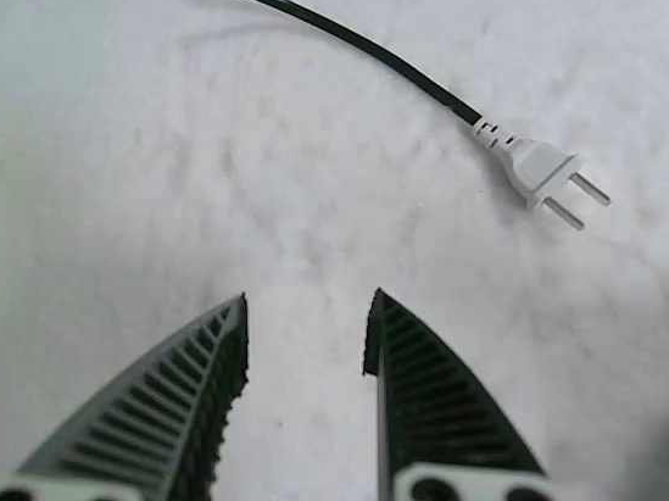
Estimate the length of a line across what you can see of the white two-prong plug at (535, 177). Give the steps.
Real span: about 2.2 cm
Edge pixels: (526, 200), (550, 144)
Span in the image = sqrt((550 - 526)^2 + (200 - 144)^2) = 61 px
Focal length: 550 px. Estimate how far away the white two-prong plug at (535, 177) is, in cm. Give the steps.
Depth = focal length * real span / span in the image = 550 * 2.2 / 61 = 19.8 cm
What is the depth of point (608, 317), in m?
0.19
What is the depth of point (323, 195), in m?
0.21
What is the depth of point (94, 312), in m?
0.21
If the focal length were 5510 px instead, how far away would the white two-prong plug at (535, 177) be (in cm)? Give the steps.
Depth = focal length * real span / span in the image = 5510 * 2.2 / 61 = 198.7 cm
